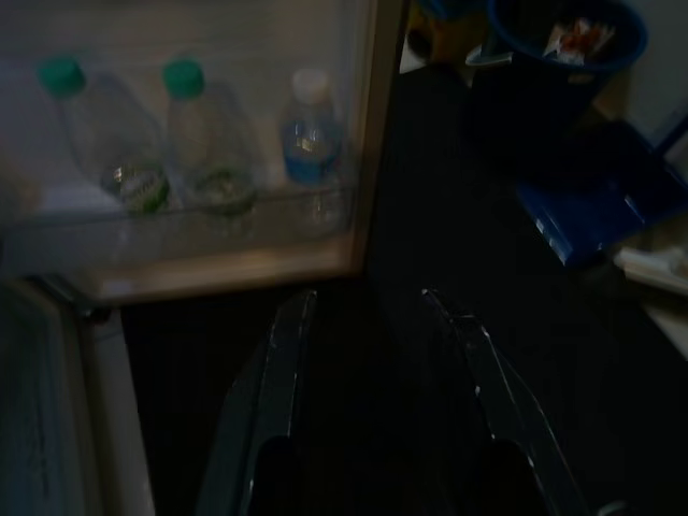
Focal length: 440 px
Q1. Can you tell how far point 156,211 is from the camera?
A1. Point 156,211 sits about 408 mm away.

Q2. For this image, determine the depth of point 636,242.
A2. Somewhere near 819 mm.

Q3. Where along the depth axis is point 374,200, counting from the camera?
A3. 486 mm, roughly.

